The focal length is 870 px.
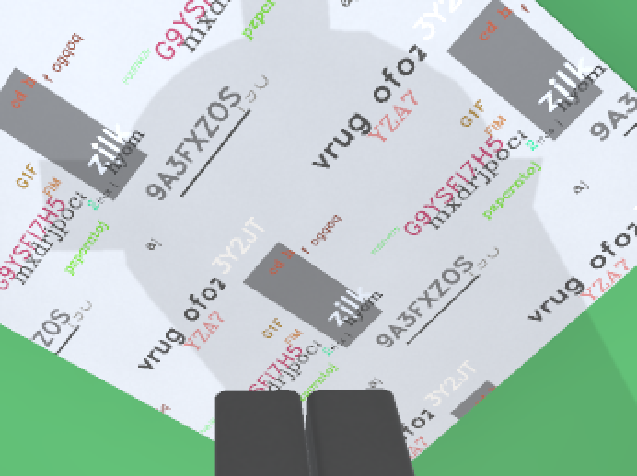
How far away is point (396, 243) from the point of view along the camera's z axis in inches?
7.29

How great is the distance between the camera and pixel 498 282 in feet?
0.632

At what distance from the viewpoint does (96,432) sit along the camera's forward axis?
22.8 cm

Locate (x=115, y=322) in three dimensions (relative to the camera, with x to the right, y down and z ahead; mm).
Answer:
(-45, 19, 188)

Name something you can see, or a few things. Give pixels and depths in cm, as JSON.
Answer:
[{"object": "book", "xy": [190, 120], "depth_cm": 16.7}]

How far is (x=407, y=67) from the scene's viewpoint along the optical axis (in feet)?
0.548

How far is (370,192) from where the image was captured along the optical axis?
0.587 ft

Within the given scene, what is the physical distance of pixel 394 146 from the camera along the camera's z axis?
0.174 metres

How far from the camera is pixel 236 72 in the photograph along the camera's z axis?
0.164 metres

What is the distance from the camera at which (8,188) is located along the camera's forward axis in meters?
0.170
